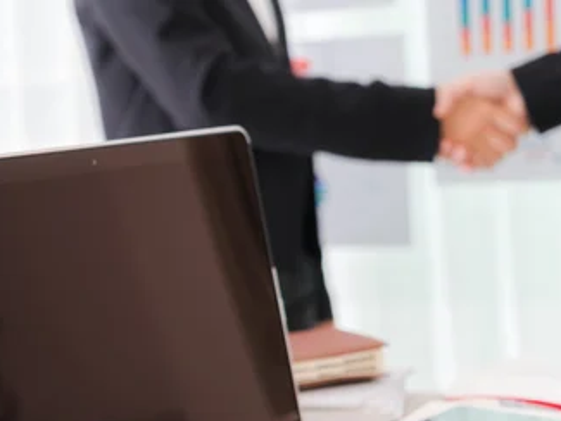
What's the depth of the open silver laptop at x=171, y=409 in this frame? Roughly is fine. Answer: 1.4 m
What depth would a depth sensor at the camera report for the brown book at x=334, y=356? Roughly is fine. Answer: 1.6 m
depth from camera for point x=249, y=268
Roughly is fine. Answer: 1.5 m
Give me the depth of point x=233, y=389. Roughly is fine. Answer: 1.4 m
distance from camera to point x=427, y=125? Roughly is fine. Answer: 2.4 m
